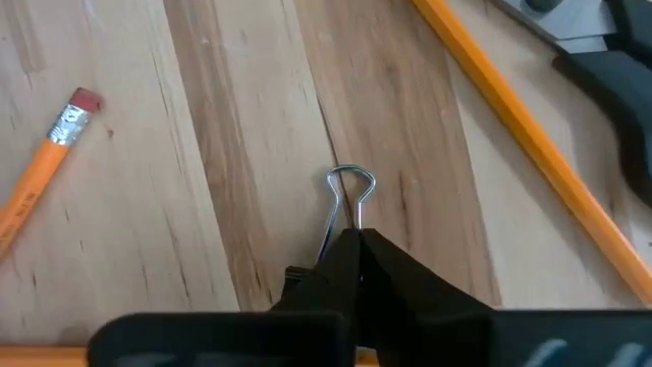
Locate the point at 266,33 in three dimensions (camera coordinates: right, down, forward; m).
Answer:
(-0.021, -0.048, 0.106)

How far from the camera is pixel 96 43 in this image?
4.35 inches

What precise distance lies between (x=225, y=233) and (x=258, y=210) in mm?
14

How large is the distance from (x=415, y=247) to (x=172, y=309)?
8.4cm

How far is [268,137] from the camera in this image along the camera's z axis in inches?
4.21

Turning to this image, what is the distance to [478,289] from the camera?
0.104 meters

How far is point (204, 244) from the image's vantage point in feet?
0.362

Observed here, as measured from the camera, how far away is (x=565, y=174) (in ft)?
0.320

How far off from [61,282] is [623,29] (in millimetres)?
195

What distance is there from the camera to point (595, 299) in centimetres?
10.1

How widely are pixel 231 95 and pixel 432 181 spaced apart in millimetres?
70

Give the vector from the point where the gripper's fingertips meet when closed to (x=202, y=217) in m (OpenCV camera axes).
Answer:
(-0.054, -0.007, 0.001)

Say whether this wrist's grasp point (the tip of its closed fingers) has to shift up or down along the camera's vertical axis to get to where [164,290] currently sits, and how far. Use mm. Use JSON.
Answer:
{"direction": "down", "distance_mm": 18}

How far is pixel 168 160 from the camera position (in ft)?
0.361

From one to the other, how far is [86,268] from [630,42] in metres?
0.184

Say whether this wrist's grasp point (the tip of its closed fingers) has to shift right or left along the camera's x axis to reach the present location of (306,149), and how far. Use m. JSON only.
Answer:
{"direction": "left", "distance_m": 0.019}

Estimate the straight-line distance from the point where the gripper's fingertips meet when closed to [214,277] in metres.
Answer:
0.052

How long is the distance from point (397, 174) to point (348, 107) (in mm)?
26

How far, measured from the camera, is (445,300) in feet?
0.201

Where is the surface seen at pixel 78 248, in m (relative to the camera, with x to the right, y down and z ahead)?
(-0.088, 0.022, 0.114)

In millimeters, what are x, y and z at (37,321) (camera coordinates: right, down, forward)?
(-105, 49, 117)

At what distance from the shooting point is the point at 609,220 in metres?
0.098
